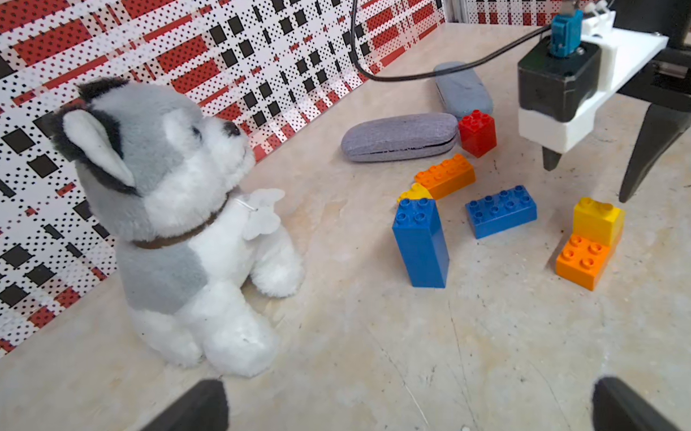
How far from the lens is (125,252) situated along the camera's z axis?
1.098ft

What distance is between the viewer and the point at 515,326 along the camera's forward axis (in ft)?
0.98

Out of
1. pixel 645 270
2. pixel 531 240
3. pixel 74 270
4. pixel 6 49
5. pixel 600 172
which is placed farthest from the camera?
pixel 74 270

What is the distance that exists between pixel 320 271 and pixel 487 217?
0.587 feet

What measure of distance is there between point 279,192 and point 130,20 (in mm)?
309

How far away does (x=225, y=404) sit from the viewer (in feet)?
0.37

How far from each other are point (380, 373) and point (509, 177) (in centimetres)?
24.1

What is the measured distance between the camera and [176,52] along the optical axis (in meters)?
0.54

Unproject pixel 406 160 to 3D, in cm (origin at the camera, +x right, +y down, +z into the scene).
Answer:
(8.4, -6.9, 49.4)

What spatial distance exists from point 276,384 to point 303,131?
404mm

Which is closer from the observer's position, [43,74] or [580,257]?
[580,257]

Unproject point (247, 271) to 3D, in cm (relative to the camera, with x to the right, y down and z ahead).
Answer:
(-8.6, 4.7, 37.6)

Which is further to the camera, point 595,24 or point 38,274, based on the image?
point 38,274

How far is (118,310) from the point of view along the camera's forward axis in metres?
0.48

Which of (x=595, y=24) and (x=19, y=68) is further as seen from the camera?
(x=19, y=68)

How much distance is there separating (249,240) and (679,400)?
0.34m

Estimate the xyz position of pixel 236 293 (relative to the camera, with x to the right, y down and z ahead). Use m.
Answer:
(-0.089, 0.061, 0.352)

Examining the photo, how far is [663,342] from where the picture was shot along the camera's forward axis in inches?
9.82

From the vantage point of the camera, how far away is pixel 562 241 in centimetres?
33.2

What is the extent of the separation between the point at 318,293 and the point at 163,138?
19.5 cm

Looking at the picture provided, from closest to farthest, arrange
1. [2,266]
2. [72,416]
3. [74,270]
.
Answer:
[72,416] < [2,266] < [74,270]

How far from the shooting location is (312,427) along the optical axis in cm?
30.9

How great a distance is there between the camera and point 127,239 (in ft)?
1.02
